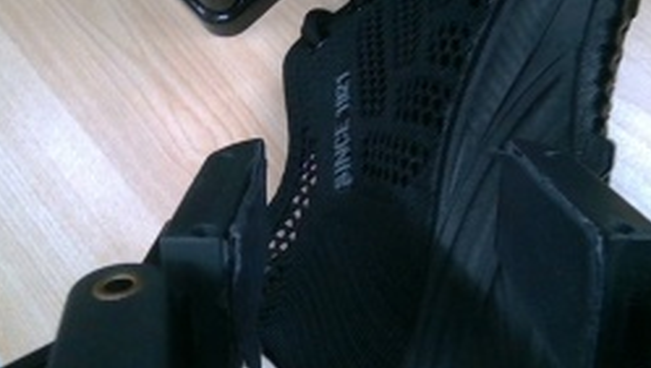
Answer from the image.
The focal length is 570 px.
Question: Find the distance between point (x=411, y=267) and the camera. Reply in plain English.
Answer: It's 14.2 centimeters away.

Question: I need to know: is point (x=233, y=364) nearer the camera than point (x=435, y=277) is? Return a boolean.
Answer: True

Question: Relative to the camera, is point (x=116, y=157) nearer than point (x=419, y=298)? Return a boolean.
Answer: False

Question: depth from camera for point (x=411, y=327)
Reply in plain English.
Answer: I'd estimate 14.1 centimeters.

